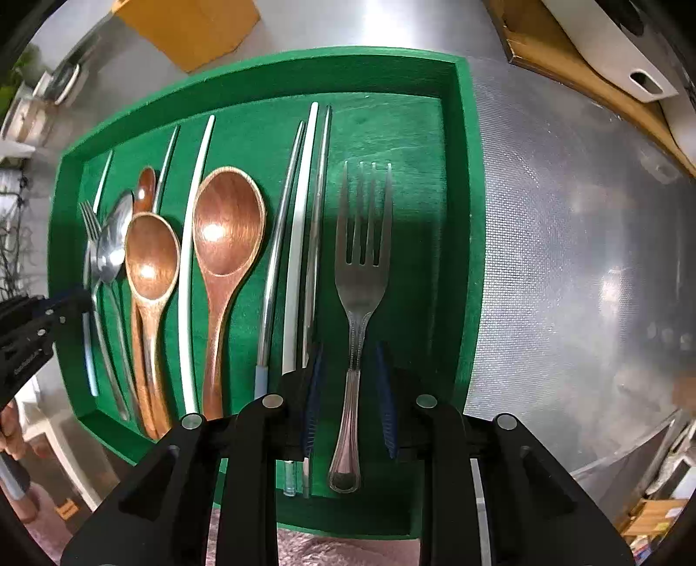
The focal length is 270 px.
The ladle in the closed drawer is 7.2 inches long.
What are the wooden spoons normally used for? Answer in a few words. Stirring or eating food
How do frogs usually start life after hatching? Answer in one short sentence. Most frogs start life as tadpoles after hatching.
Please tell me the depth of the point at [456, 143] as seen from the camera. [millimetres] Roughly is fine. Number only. 97
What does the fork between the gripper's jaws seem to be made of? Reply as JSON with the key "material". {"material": "metal"}
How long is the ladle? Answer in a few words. 7.2 inches
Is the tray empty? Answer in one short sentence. No, the tray is holding utensils.
